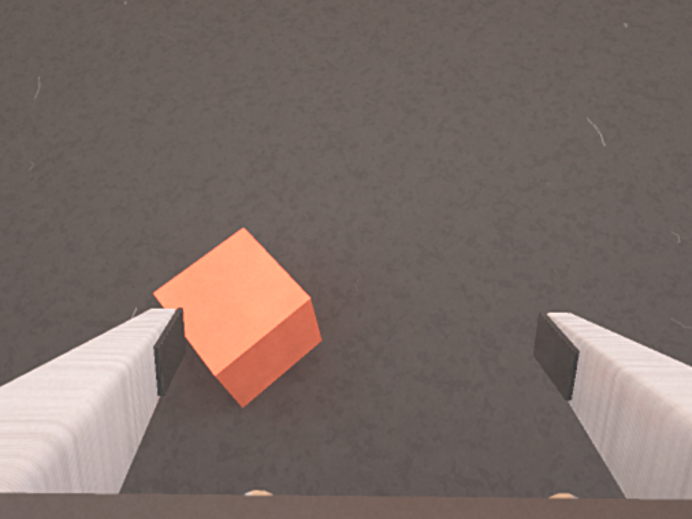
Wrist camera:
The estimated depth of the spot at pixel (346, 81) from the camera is 14.4 inches.
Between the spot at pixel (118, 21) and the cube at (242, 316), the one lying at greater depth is the spot at pixel (118, 21).
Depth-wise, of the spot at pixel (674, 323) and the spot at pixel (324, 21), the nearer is the spot at pixel (674, 323).
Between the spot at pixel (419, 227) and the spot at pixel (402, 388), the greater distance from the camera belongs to the spot at pixel (419, 227).
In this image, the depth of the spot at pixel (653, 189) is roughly 12.0 inches.
